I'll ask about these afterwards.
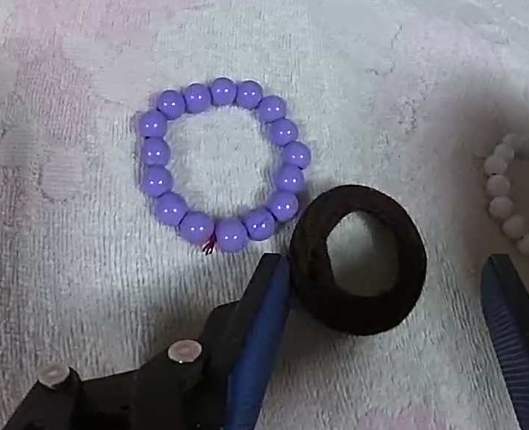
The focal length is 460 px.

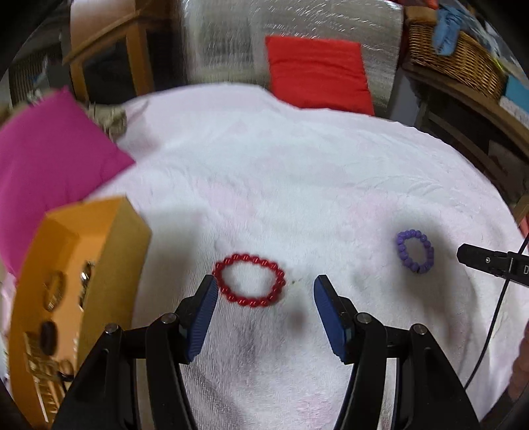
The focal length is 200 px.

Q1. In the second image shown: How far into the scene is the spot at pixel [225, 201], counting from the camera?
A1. About 0.244m

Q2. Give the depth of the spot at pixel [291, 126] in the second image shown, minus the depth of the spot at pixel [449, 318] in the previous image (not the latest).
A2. 0.237m

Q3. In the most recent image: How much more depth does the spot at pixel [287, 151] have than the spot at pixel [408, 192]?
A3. About 0.084m

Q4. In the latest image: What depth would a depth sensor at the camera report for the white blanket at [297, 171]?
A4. About 0.281m

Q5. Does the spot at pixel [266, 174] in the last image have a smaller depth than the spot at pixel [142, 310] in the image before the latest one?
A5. No

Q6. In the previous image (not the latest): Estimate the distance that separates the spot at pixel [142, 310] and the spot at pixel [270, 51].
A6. About 0.102m

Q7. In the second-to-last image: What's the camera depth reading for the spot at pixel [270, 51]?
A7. About 0.162m

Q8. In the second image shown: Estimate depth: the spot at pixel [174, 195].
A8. About 0.257m

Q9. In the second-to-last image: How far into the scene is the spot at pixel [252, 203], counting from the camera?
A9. About 0.142m

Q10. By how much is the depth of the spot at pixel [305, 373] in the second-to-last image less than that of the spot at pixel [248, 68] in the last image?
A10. 0.576m

